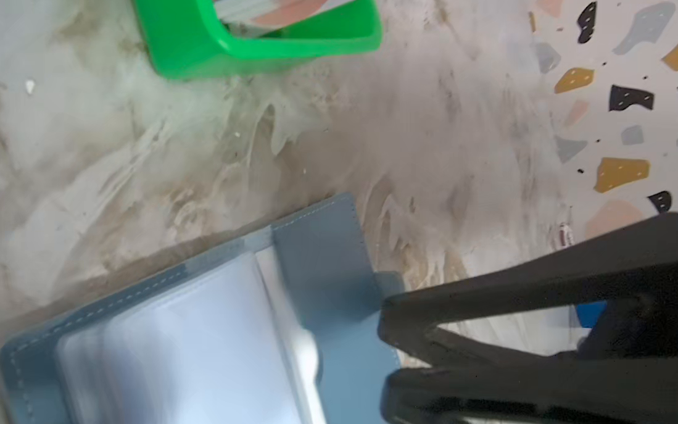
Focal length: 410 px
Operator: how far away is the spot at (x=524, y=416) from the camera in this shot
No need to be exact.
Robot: 103 mm
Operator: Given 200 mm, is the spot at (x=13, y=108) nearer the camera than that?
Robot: yes
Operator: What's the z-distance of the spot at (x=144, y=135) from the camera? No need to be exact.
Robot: 124 mm
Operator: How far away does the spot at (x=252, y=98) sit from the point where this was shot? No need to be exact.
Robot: 168 mm
